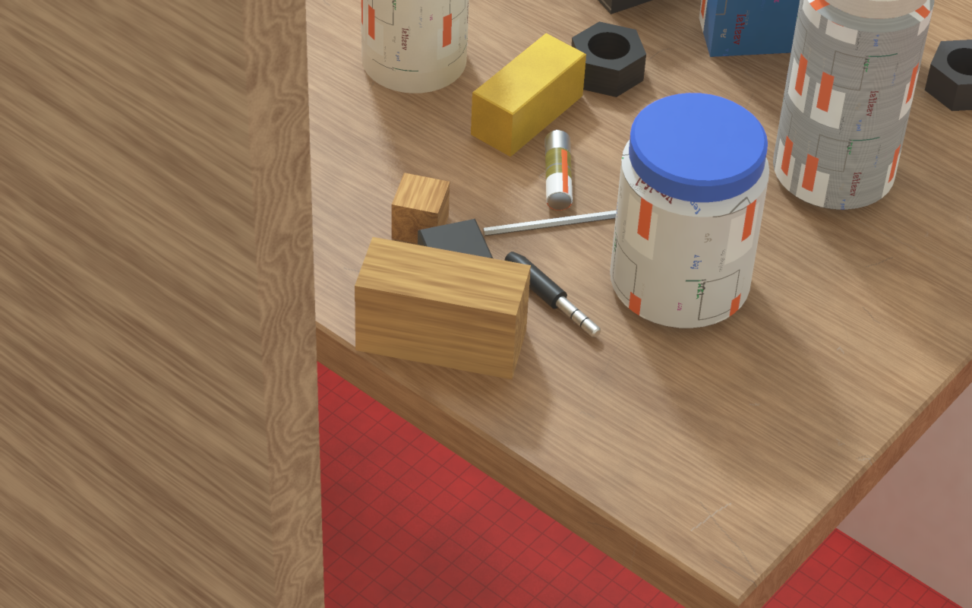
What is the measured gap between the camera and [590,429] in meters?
1.134

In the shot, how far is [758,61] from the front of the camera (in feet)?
4.376

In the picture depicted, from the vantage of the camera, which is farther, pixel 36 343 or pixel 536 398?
pixel 536 398

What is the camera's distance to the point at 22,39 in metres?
0.567

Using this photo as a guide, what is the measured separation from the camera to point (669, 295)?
45.67 inches

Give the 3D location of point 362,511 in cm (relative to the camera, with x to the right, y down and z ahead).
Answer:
(-12.0, 20.2, 221.8)

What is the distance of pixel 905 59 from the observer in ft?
3.843

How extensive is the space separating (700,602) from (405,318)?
0.204 meters

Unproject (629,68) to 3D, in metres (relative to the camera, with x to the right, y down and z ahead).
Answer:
(0.082, -0.135, 1.299)

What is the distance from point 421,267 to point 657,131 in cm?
13.6

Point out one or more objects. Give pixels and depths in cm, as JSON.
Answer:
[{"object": "jar", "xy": [689, 210], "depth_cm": 111.8}, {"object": "block", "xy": [441, 307], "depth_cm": 112.9}]

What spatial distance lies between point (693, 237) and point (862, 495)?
0.155m

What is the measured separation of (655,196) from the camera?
44.19 inches

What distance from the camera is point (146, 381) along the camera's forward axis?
24.75 inches

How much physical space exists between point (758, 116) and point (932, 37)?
0.436ft

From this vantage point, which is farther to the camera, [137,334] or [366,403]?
[366,403]

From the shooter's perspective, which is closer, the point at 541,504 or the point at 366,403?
the point at 541,504

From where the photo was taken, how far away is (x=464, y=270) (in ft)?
3.744
